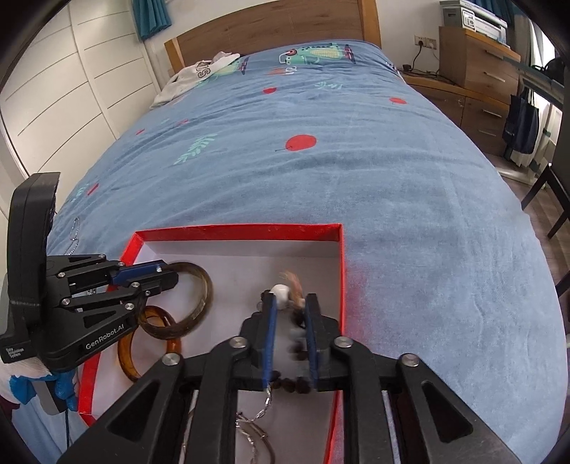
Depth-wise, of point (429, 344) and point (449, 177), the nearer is point (429, 344).
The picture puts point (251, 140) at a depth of 32.1 cm.
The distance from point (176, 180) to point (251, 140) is 13.3 cm.
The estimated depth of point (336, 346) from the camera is 7.4 cm.
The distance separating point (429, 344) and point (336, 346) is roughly 8.1 cm.
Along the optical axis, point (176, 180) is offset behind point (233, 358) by 22.4 cm.
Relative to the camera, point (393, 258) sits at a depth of 15.0 cm.
